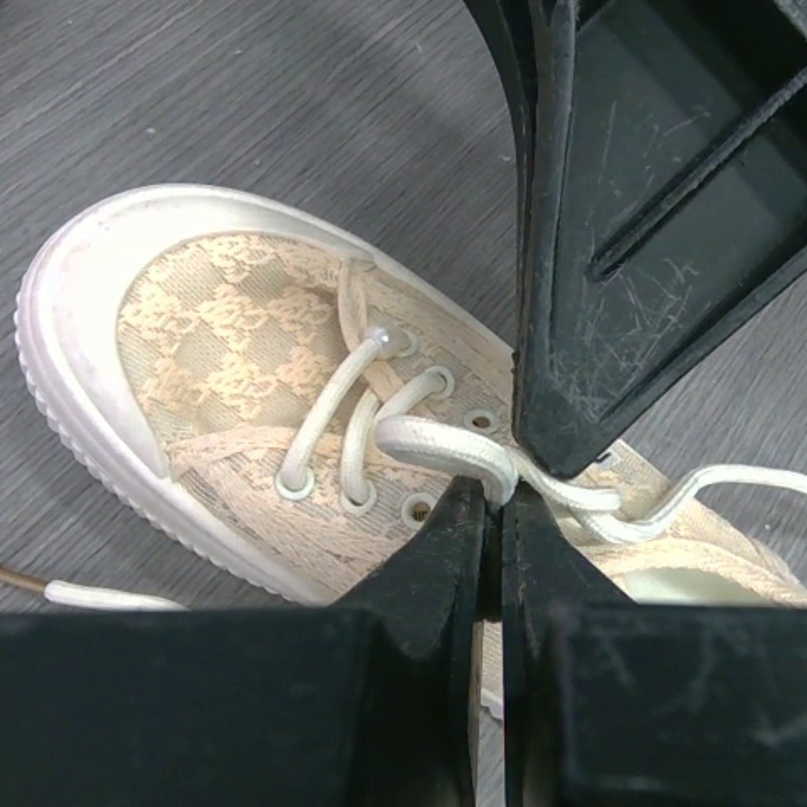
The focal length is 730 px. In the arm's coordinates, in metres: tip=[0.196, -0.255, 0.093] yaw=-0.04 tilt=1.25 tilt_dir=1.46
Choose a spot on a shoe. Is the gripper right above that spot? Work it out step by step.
Shoe: at (268, 382)
Spot straight below the gripper: (489, 494)
Gap right in the image: about -0.051 m
Gap up in the image: about 0.038 m
Image right, in the arm's axes = (cos(yaw), sin(yaw)) = (cos(-0.04), sin(-0.04)) = (0.999, -0.040)
Image up, in the arm's axes = (-sin(yaw), cos(yaw)) = (0.040, 0.999)
Move = gap right * image right + gap up * image up = -0.051 * (0.999, -0.040) + 0.038 * (0.040, 0.999) = (-0.049, 0.040) m
New position = tip + move = (0.196, -0.255) + (-0.049, 0.040) = (0.147, -0.215) m
Length of the move = sqrt((-0.049)^2 + 0.040^2) = 0.063 m
Lined up (within 0.02 m)? 0.063 >= 0.02, so no
